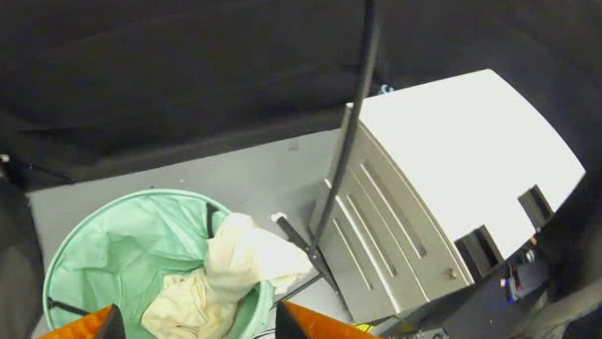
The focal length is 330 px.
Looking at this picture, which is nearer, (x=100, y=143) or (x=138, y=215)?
(x=138, y=215)

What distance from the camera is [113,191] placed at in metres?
1.050

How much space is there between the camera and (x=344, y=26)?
996 millimetres

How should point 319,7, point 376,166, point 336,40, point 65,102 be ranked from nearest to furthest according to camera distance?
point 376,166 → point 65,102 → point 319,7 → point 336,40

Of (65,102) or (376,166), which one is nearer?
(376,166)

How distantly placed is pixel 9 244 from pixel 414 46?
181.9 centimetres

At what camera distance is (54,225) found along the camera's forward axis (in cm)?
91.1

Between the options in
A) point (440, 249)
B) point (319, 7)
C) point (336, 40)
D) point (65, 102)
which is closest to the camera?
point (440, 249)

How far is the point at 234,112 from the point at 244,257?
2.538 ft

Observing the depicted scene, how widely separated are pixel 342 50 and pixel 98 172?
1070 mm

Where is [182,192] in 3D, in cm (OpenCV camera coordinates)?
(-19.8, 4.4, 49.9)

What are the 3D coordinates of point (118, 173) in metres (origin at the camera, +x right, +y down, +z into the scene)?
(-0.705, 0.018, 1.073)

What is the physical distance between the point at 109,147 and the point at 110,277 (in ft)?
2.140

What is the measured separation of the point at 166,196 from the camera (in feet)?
1.672

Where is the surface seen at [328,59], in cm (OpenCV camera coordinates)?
(12.3, -43.9, 108.0)

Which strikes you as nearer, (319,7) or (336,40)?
(319,7)

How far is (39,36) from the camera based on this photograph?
547 millimetres

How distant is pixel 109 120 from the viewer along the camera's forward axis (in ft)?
2.888

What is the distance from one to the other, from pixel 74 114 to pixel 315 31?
33.96 inches

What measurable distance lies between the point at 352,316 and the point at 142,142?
3.215 feet

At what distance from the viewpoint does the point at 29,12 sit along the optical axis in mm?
479

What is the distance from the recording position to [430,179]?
497mm

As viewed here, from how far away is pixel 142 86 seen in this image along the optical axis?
0.841 meters
